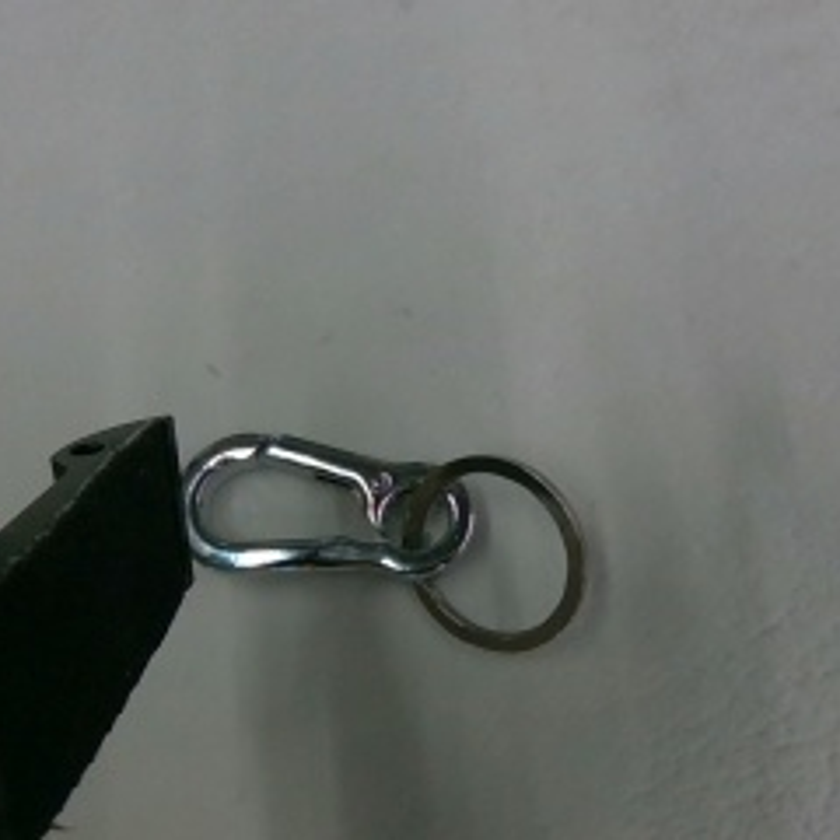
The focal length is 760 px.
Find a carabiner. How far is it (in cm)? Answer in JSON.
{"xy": [383, 481], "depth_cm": 12.4}
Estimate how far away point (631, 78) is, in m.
0.14
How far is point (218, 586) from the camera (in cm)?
12.7
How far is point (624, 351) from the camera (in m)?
0.13
